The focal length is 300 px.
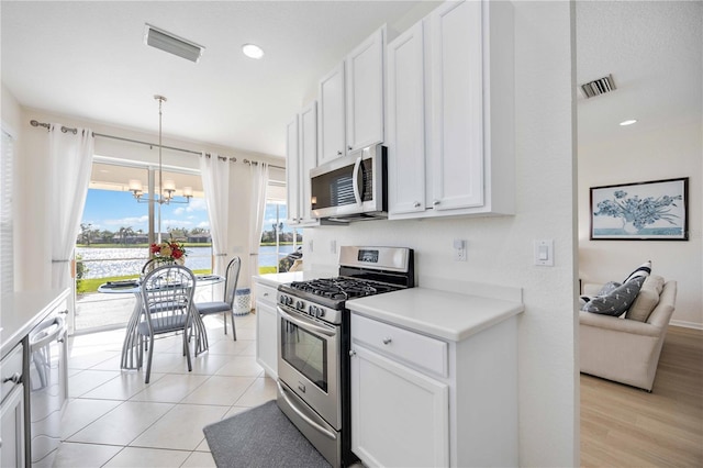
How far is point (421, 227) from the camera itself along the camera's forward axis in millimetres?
1945

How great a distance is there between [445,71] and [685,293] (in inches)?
193

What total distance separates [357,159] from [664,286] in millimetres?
3739

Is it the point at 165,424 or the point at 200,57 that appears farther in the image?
the point at 200,57

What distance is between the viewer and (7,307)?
5.02 feet

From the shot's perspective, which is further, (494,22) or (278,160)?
(278,160)

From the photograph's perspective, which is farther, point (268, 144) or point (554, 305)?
point (268, 144)

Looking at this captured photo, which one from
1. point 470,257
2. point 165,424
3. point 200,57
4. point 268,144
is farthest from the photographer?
point 268,144

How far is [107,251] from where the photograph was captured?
13.4ft

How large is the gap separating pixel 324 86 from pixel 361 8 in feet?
1.85

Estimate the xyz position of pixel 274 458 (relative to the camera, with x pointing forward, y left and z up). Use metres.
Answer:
(1.69, 0.44, -1.28)

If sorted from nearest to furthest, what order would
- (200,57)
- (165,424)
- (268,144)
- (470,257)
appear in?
(470,257)
(165,424)
(200,57)
(268,144)

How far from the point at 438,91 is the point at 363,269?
1.29 m

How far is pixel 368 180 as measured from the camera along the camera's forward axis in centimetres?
185

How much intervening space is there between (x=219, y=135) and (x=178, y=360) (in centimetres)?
306

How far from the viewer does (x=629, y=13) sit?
6.48 ft

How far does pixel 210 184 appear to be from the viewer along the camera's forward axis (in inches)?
182

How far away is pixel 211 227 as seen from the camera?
4.67 meters

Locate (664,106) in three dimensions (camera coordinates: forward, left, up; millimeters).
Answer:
(3355, -3544, 1451)

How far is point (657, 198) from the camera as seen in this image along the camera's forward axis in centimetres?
409

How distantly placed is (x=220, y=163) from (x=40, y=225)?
7.42ft

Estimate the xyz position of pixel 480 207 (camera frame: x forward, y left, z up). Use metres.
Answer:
(1.37, -0.60, 0.12)

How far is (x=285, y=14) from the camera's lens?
204cm
